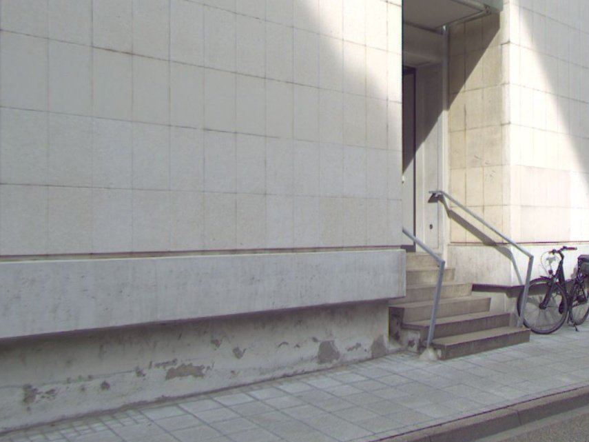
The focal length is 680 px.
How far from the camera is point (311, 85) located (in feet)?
21.6

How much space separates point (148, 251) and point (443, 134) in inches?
199

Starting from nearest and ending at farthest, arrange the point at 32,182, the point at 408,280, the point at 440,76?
the point at 32,182 < the point at 408,280 < the point at 440,76

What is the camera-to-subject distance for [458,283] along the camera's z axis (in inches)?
335

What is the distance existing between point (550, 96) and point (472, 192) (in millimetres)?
1663

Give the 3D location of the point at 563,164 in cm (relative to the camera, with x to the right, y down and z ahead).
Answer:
(380, -77, 919)

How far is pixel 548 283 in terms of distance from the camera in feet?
29.6

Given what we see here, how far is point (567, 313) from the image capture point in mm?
9043

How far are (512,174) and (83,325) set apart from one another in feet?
18.1

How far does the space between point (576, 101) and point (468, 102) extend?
172 centimetres

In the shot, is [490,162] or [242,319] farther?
[490,162]

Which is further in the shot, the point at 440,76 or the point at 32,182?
the point at 440,76

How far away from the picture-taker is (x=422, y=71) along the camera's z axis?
379 inches

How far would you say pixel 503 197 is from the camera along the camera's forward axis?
8.58m

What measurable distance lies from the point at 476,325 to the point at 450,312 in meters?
0.35

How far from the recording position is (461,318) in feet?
24.9

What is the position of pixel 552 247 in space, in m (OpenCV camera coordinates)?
(3.51, 0.35, 8.92)

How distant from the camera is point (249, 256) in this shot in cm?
611

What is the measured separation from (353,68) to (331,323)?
247 cm

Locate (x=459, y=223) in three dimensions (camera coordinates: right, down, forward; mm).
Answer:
(2271, 30, 9169)

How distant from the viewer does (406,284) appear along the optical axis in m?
7.23

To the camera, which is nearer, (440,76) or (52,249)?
(52,249)

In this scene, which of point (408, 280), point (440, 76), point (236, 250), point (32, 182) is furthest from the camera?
point (440, 76)
